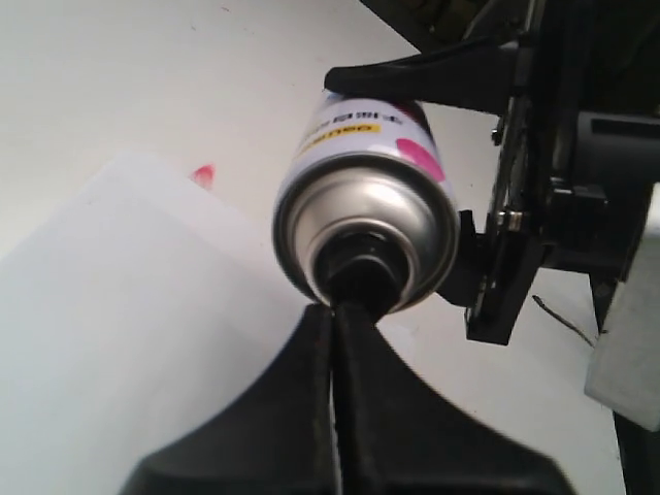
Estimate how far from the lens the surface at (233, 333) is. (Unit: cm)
28.6
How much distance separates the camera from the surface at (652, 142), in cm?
18.3
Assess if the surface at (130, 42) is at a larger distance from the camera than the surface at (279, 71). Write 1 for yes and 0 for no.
0
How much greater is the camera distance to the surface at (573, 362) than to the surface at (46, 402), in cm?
25.5
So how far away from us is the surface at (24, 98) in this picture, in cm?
30.5
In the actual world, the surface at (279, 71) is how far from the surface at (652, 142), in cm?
36.3
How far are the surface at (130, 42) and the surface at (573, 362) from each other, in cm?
46.7
